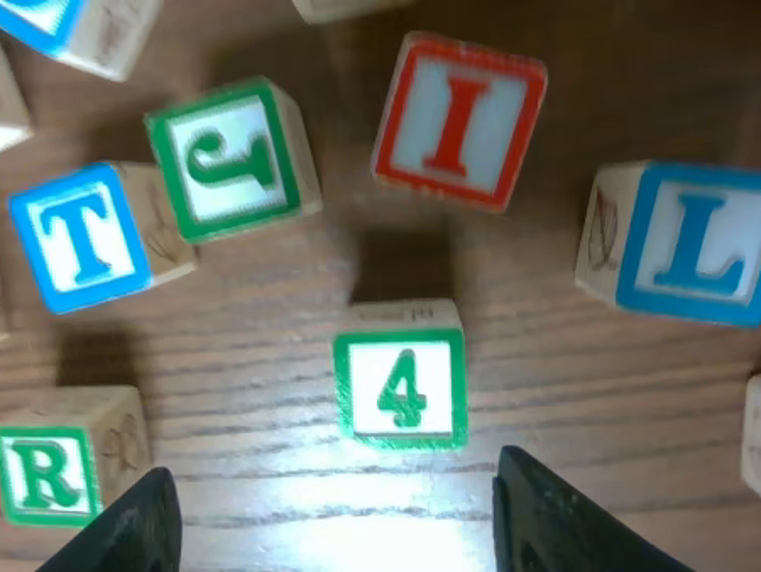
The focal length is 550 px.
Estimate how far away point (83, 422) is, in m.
0.15
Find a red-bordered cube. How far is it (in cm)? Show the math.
Location: (467, 90)
Opposite edges: (438, 193), (479, 48)
Apparent span = √((479 - 438)² + (193 - 48)²) = 151 px
Actual span ≈ 3.0 cm
Depth = focal length × actual span / apparent span = 550 × 3.0 / 151 = 10.9 cm
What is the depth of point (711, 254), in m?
0.11
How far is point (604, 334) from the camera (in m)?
0.15
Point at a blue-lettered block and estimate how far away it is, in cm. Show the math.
Location: (689, 229)
Opposite edges: (677, 316), (698, 166)
Apparent span = √((698 - 677)² + (316 - 166)²) = 151 px
Actual span ≈ 3.0 cm
Depth = focal length × actual span / apparent span = 550 × 3.0 / 151 = 10.9 cm
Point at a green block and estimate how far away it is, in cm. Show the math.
Location: (399, 346)
Opposite edges: (336, 379), (466, 374)
Apparent span = √((466 - 336)² + (379 - 374)²) = 130 px
Actual span ≈ 3.0 cm
Depth = focal length × actual span / apparent span = 550 × 3.0 / 130 = 12.7 cm
